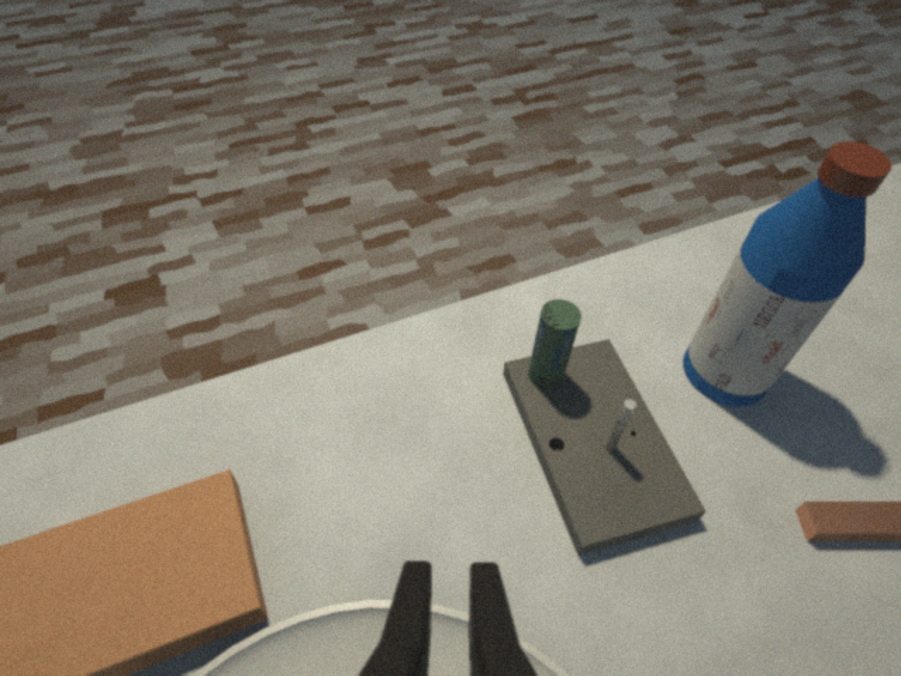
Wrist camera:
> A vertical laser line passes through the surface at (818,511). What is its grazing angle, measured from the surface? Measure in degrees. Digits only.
89
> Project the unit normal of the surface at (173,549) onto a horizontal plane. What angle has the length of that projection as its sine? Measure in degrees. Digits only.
0
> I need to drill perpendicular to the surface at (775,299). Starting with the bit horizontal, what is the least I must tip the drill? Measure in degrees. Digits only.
0
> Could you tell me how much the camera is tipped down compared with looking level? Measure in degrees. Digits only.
52
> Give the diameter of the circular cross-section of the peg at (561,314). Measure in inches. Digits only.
1
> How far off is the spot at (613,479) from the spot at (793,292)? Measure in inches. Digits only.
6
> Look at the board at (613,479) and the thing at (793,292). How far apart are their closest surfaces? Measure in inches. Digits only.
2
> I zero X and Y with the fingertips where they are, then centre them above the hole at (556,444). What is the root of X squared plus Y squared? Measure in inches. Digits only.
7
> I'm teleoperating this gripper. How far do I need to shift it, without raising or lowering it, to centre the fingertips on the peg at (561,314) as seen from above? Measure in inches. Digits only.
9
